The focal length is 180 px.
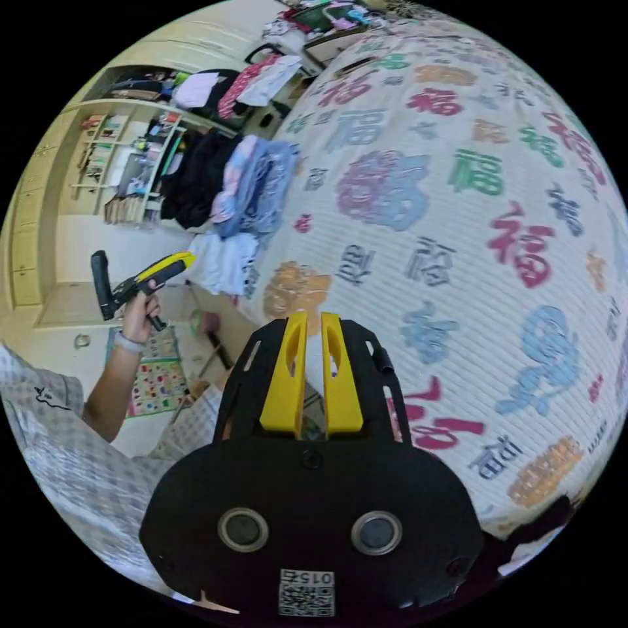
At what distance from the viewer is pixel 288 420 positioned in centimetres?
6.1

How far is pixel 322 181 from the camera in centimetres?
38.2

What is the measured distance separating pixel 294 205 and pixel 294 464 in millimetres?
532

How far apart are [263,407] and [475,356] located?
11.98 inches

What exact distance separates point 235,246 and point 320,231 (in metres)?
0.273

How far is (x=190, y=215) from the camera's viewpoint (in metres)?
0.390

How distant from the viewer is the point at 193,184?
0.313 m

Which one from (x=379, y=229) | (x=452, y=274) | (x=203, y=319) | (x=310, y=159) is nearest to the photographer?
(x=452, y=274)

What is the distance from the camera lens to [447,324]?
24.3 centimetres

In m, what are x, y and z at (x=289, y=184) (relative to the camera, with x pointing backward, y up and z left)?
(-0.451, 0.393, 0.076)

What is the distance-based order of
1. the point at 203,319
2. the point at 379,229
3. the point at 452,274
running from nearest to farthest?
the point at 452,274 < the point at 379,229 < the point at 203,319

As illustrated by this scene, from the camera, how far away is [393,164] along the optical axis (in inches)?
10.83

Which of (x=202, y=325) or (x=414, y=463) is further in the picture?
(x=202, y=325)

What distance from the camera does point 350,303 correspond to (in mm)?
346

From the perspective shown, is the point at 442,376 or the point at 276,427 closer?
the point at 276,427

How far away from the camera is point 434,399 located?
0.824 feet

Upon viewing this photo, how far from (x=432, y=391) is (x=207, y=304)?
2422 millimetres

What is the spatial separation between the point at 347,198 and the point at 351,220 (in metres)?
0.059

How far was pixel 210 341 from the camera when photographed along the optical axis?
182.2 cm

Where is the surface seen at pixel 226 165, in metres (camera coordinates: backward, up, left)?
(-0.348, 0.399, 0.231)

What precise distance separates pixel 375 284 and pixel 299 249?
8.46 inches

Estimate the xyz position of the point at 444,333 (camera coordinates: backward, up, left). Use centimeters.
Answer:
(-24.6, -2.1, -20.0)

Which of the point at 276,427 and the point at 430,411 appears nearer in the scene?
the point at 276,427
